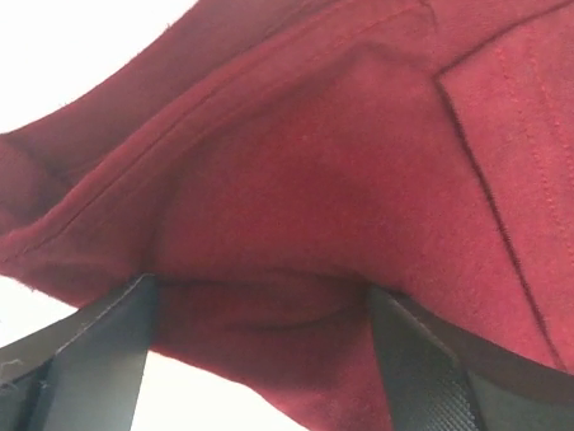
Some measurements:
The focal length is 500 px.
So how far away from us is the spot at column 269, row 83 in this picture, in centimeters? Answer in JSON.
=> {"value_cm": 12.2}
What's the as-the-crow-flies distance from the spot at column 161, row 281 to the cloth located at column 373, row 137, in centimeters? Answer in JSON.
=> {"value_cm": 7.1}
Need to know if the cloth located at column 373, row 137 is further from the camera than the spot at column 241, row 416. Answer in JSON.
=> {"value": false}
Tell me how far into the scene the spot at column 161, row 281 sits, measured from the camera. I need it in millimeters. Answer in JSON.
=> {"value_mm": 142}
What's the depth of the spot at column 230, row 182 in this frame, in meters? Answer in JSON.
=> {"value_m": 0.129}
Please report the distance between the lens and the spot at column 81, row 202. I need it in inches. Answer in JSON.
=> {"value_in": 4.9}
